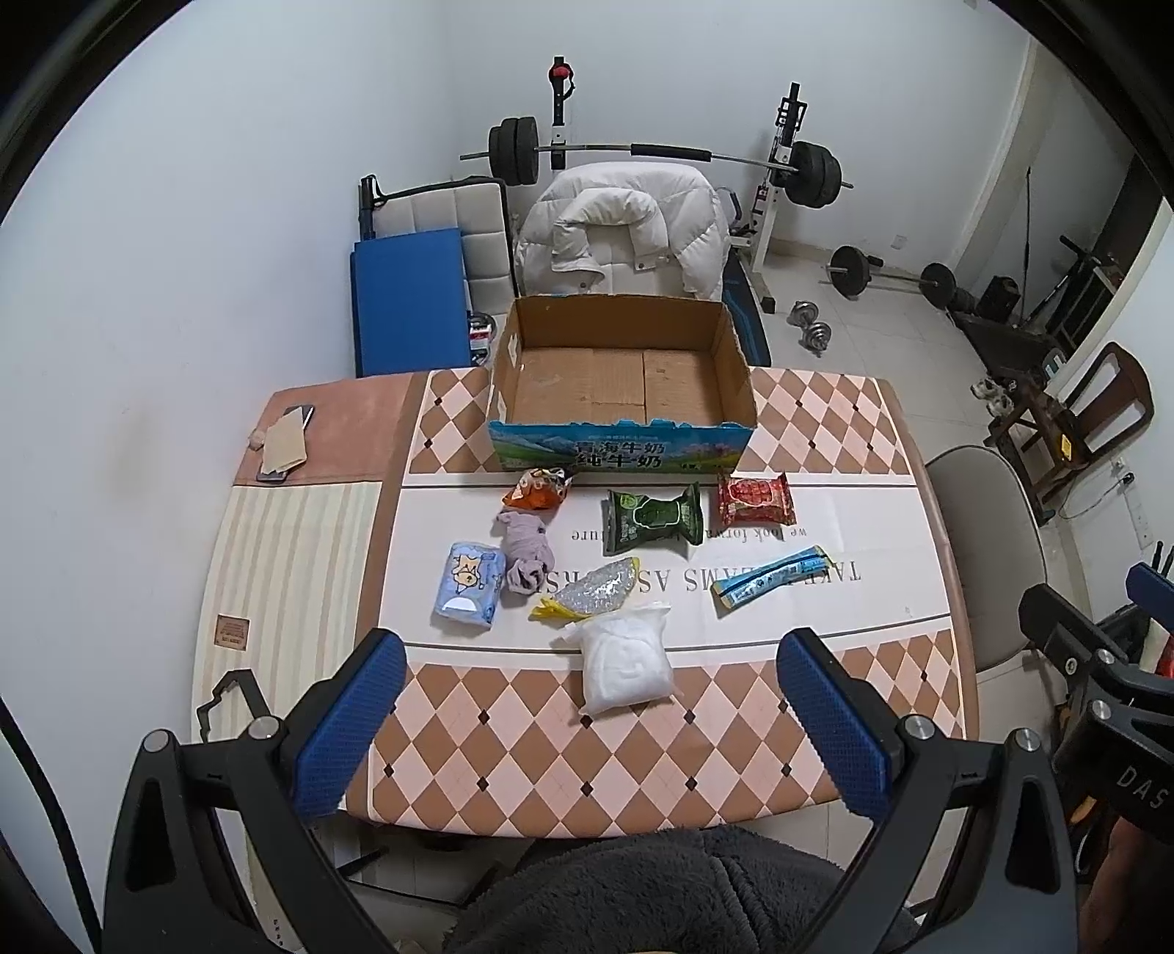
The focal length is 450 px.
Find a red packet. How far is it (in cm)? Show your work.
Location: (756, 500)
Edges: (754, 478), (756, 526)
Size in the image = sqrt((756 - 754)**2 + (526 - 478)**2) = 48 px
True size ~ 6.6 cm
Depth = focal length * true size / size in the image = 450 * 6.6 / 48 = 61.9 cm
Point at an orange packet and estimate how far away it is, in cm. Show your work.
Location: (536, 490)
Edges: (513, 489), (568, 489)
Size in the image = 568 - 513 = 55 px
True size ~ 7.1 cm
Depth = focal length * true size / size in the image = 450 * 7.1 / 55 = 58.1 cm
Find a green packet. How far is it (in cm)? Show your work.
Location: (651, 518)
Edges: (603, 524), (702, 515)
Size in the image = sqrt((702 - 603)**2 + (524 - 515)**2) = 99 px
True size ~ 13.0 cm
Depth = focal length * true size / size in the image = 450 * 13.0 / 99 = 59.1 cm
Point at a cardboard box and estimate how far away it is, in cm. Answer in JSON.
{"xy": [624, 368], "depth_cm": 72.1}
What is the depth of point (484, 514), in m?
0.604
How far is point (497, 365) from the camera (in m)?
0.601
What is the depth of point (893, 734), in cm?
6.6
